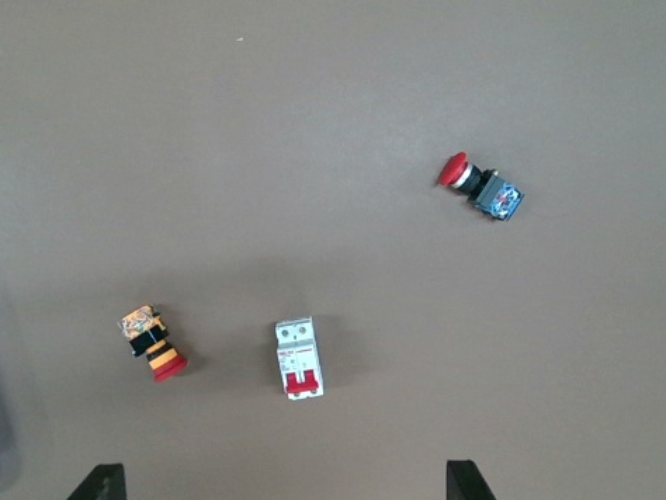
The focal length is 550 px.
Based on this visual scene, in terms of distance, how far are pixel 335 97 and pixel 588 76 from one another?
25.7 centimetres

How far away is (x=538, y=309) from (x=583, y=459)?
0.599 ft

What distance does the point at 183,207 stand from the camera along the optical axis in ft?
1.844

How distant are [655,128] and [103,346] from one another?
2.039ft

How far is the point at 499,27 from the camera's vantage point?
1.810 feet

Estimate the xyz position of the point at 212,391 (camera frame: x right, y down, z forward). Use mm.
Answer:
(-131, 154, 583)

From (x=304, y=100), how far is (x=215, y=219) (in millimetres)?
152

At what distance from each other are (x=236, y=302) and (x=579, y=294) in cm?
36.5

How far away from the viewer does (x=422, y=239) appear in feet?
1.872

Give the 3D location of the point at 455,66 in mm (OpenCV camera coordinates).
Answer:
(123, -184, 554)

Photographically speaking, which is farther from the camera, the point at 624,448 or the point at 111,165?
the point at 624,448

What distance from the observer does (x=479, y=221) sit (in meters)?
0.570

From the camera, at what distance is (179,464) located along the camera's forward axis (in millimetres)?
590

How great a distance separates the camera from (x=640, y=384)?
592 millimetres

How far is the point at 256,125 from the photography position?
0.556 meters

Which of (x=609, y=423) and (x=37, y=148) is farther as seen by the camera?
(x=609, y=423)

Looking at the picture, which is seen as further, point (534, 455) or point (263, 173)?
point (534, 455)

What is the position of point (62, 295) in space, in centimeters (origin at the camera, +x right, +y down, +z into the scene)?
(-28.8, 4.9, 56.9)

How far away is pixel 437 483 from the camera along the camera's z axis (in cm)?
59.9

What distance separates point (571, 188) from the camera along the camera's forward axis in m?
0.569

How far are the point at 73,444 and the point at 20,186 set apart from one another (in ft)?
0.939
